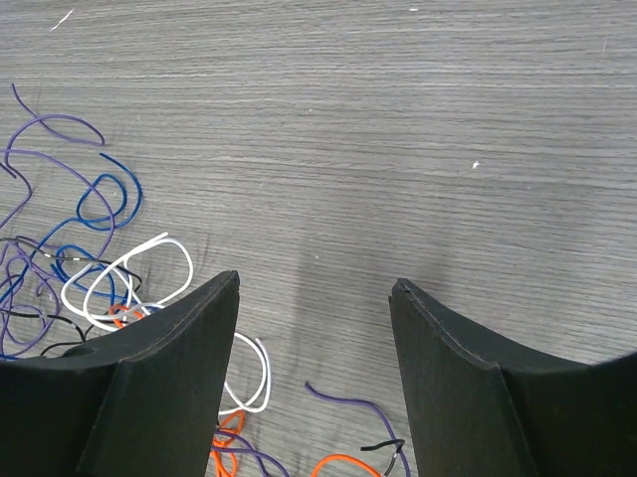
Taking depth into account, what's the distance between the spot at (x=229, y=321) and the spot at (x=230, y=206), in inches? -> 4.1 inches
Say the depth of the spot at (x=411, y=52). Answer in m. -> 0.202 meters
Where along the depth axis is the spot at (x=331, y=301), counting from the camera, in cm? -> 20.2 centimeters
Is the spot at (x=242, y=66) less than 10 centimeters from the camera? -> no
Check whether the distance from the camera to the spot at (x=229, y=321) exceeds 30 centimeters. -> no
